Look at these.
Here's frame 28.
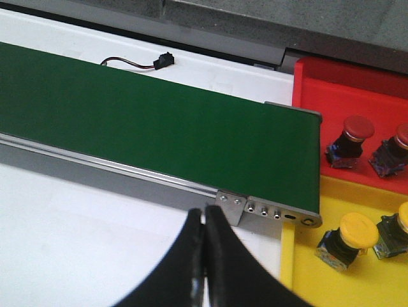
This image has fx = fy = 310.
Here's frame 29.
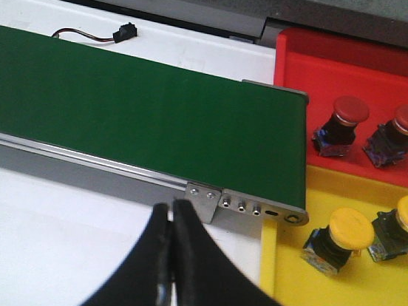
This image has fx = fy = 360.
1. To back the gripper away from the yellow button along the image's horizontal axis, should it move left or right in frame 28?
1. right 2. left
2
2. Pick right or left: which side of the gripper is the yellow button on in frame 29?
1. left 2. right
2
